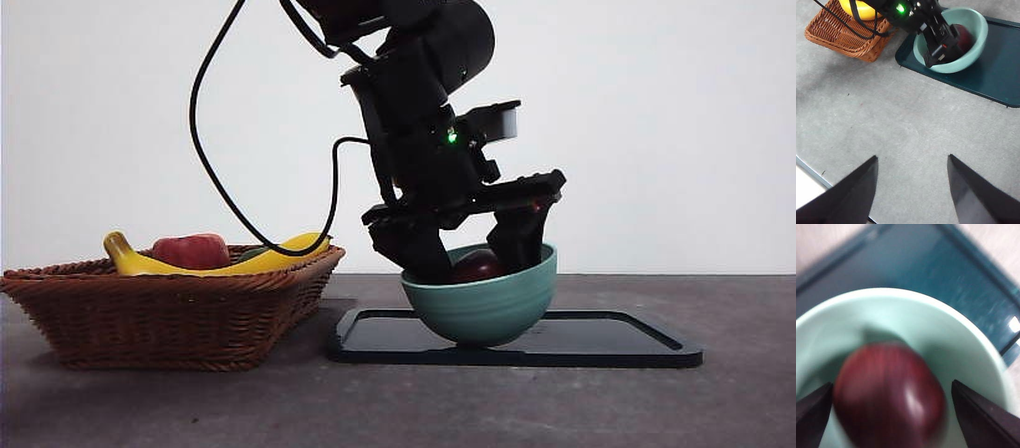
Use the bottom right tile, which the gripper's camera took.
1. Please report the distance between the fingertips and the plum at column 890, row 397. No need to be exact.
1 inch
